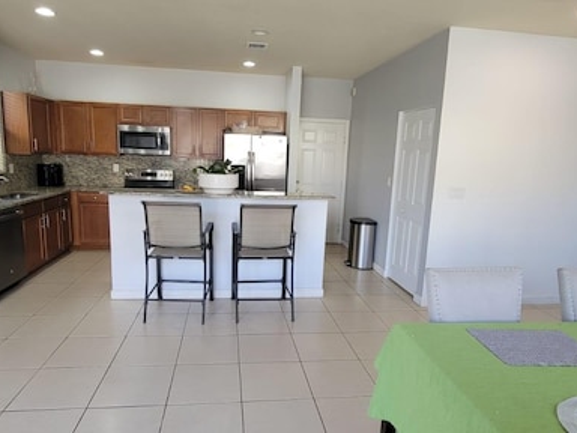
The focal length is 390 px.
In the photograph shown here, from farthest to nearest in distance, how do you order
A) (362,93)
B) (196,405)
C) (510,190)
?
1. (362,93)
2. (510,190)
3. (196,405)

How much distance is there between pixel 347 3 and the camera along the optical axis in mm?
2973

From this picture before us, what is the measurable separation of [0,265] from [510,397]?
161 inches

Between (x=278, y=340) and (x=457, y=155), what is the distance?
2.34 meters

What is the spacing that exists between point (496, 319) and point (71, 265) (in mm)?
4666

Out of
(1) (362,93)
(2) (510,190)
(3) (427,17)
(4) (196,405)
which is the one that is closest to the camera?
(4) (196,405)

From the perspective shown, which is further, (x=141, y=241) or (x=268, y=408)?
(x=141, y=241)

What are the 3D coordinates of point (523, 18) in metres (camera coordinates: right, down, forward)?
(1.88, -1.59, 3.22)

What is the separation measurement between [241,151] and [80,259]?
260 cm

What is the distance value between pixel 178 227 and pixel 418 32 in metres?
2.79

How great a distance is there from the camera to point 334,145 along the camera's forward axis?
617 cm

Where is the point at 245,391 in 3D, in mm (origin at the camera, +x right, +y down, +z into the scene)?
(-261, 1051, 2333)

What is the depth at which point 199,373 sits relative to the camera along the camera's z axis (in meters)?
2.50

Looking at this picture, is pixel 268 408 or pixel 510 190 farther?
pixel 510 190

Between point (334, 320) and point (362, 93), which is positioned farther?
point (362, 93)

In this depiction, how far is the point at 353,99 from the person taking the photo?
6.00 meters

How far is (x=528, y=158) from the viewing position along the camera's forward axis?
382 cm

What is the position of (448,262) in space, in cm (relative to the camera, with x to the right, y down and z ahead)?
(155, 45, 386)

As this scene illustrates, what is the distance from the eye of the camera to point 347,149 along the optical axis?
20.3 feet

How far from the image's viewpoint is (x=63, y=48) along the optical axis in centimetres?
465

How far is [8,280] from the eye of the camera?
3657 mm

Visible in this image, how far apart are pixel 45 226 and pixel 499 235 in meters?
4.97

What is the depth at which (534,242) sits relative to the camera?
157 inches
